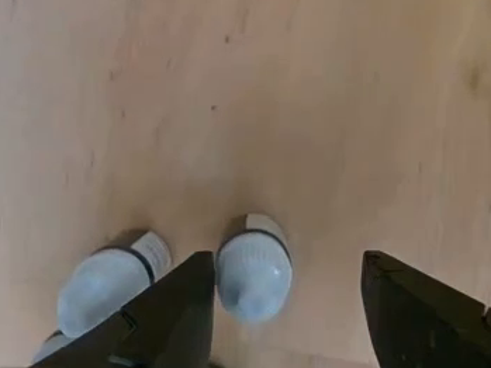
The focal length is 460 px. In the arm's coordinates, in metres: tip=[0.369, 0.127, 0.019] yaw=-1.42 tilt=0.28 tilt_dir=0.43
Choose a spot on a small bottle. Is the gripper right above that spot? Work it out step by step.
Small bottle: pixel (253, 268)
Spot straight below the gripper: (295, 253)
Error right in the image ≈ -0.010 m
Error up in the image ≈ 0.002 m
Image right, in the arm's axes = (cos(yaw), sin(yaw)) = (cos(-1.42), sin(-1.42)) = (0.150, -0.989)
Image up, in the arm's axes = (-sin(yaw), cos(yaw)) = (0.989, 0.150)
Move = error right × image right + error up × image up = -0.010 × (0.150, -0.989) + 0.002 × (0.989, 0.150) = (0.000, 0.010) m
New position = tip + move = (0.369, 0.127) + (0.000, 0.010) = (0.369, 0.137) m
Length of the move = √(0.000² + 0.010²) = 0.010 m
Lined up (within 0.02 m)? 0.010 < 0.02, so yes
